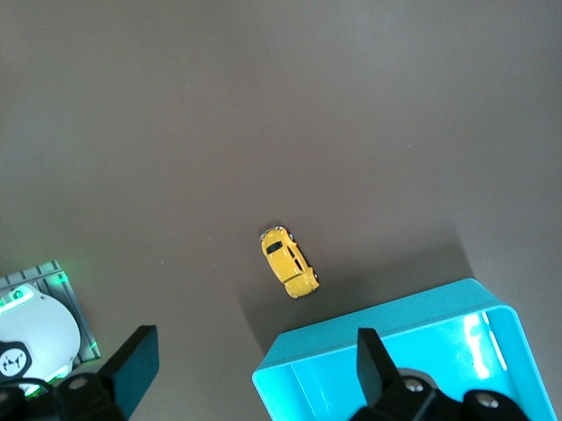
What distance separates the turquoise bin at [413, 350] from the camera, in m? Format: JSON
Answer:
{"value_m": 0.489}
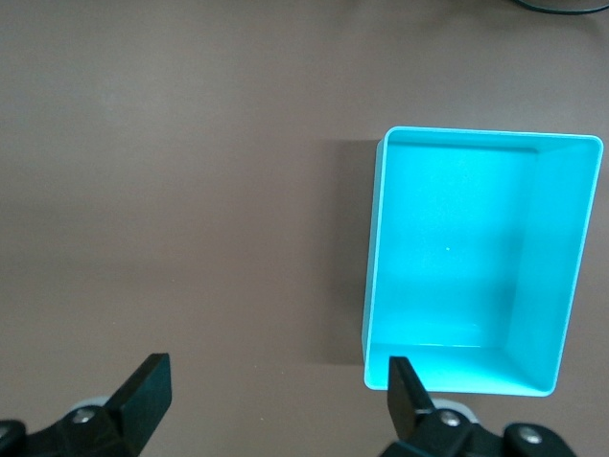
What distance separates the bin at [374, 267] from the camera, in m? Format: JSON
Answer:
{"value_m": 0.424}
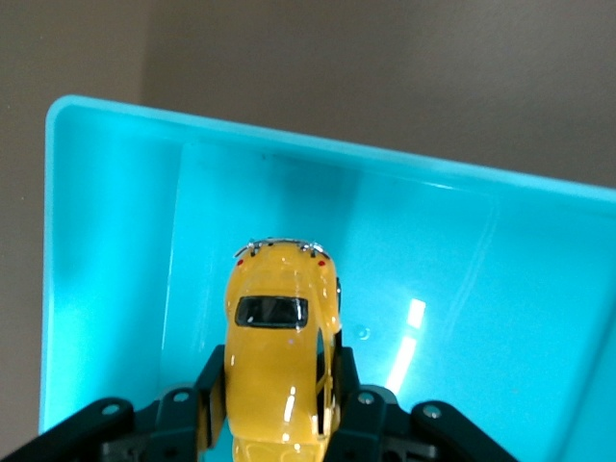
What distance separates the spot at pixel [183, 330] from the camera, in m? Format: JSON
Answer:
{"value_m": 0.284}
